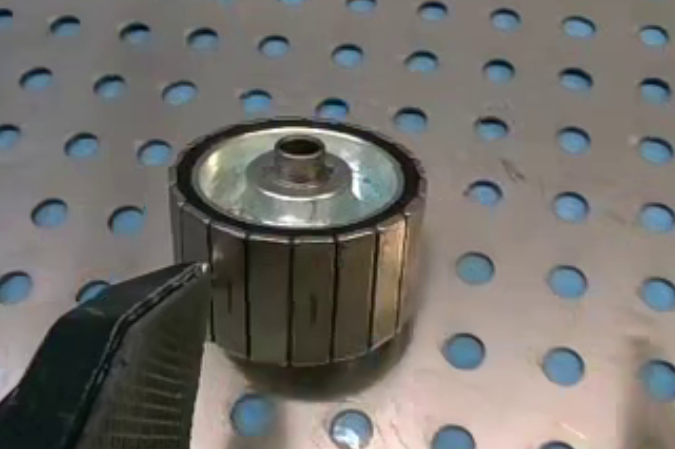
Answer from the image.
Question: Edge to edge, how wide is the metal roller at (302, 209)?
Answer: approx. 3.5 cm

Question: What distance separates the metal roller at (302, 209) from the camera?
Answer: approx. 12.2 cm

